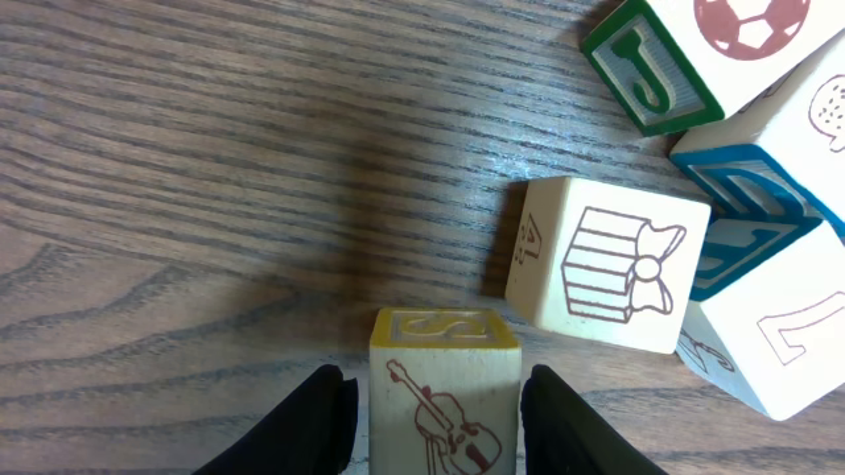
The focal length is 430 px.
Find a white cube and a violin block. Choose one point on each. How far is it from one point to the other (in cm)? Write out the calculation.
White cube: pixel (763, 158), depth ≈ 8.2 cm
Violin block: pixel (444, 350), depth ≈ 8.1 cm
Offset in the image plane ≈ 7.2 cm
Depth offset = 8.2 − 8.1 = 0.1 cm
Distance = √(offset in the image plane² + depth offset²) = √(7.2² + 0.1²) = 7.2 cm
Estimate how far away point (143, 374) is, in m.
0.113
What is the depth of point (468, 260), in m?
0.111
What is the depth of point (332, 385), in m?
0.089
